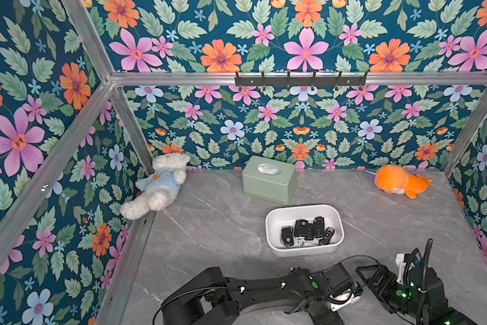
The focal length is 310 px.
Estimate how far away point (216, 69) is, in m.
0.941
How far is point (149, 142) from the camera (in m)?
1.162
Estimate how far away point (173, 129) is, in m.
1.107
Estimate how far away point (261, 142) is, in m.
1.167
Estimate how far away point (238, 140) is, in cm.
115.4
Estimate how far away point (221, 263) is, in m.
0.972
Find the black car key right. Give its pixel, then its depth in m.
(319, 224), 1.026 m
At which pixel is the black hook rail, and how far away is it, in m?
(289, 82), 0.935 m
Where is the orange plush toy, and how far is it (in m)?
(389, 178), 1.104 m
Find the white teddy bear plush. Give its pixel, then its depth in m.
(161, 187), 1.072 m
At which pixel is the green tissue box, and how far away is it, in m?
(272, 179), 1.086 m
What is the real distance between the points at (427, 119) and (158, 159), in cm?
97.6
